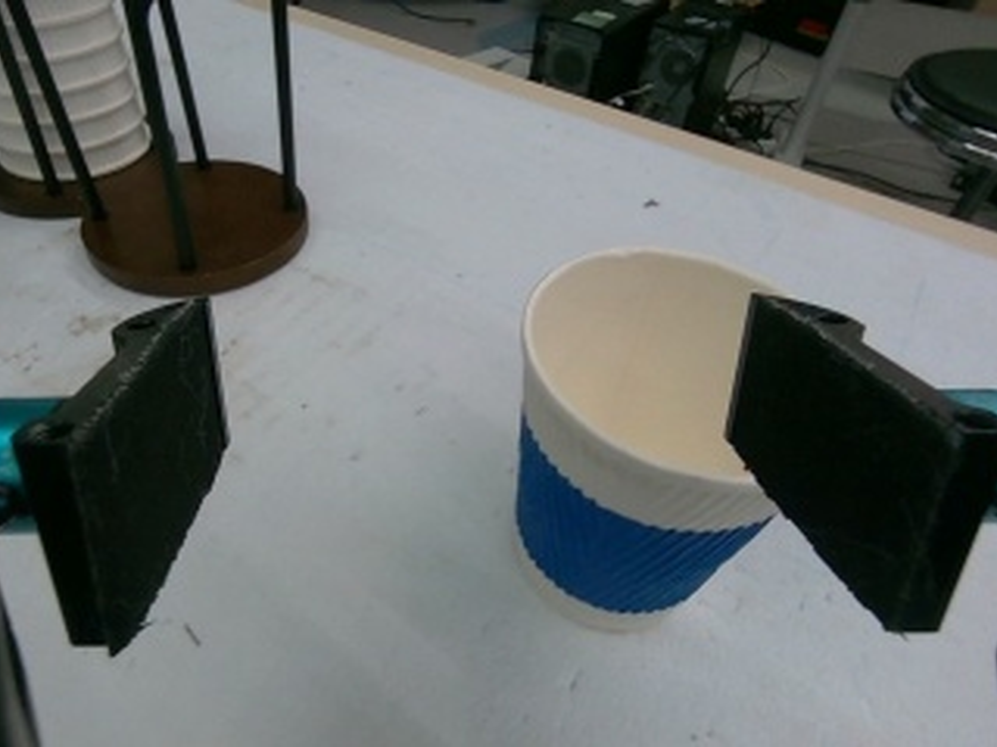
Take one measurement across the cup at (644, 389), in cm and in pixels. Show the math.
Physical span: about 10.2 cm
Opposite edges: (644, 250), (644, 617)
Span in the image = 617 - 250 = 367 px
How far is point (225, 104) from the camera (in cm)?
44.7
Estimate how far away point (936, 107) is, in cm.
84.4
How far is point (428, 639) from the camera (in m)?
0.198
